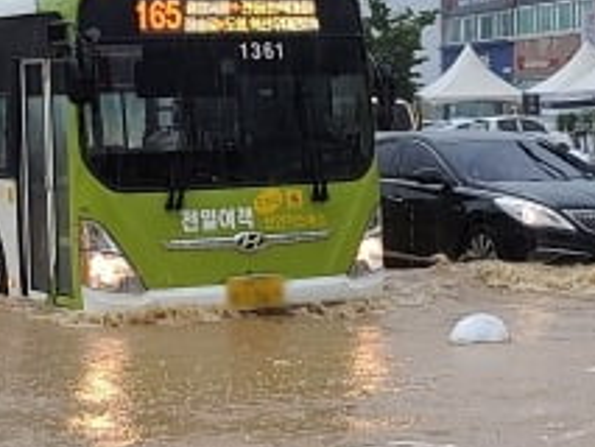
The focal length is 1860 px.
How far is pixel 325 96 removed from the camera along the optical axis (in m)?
13.3

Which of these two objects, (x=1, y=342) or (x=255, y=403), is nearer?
(x=255, y=403)

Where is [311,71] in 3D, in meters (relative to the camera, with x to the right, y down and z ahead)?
(0.10, -1.08, 13.21)

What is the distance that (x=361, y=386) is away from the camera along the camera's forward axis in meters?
10.5

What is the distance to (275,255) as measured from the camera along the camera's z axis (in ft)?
42.9

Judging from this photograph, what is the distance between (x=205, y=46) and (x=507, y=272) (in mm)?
3697

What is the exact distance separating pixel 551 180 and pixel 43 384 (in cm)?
706

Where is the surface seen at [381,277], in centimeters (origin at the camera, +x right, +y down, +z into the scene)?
(62, 40, 1369)

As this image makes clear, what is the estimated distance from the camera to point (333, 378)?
10837 mm

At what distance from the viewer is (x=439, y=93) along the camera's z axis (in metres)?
53.0

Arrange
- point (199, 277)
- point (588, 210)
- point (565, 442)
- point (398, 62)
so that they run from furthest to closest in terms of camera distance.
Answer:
point (398, 62)
point (588, 210)
point (199, 277)
point (565, 442)

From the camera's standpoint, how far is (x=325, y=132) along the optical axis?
522 inches

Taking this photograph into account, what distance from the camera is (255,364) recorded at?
1137 cm

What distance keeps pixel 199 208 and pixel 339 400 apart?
3.00m

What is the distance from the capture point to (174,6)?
12.8 m

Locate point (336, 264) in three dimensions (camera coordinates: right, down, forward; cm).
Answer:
(28, 29, 1337)

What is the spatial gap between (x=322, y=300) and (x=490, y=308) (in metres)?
1.42

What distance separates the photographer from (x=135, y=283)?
12.7m

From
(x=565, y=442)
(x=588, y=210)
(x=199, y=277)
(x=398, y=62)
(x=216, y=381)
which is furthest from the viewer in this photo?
(x=398, y=62)

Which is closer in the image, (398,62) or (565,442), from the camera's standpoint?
(565,442)

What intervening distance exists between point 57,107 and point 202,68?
1044mm

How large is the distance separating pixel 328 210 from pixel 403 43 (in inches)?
1983

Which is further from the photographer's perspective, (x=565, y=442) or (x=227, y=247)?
(x=227, y=247)
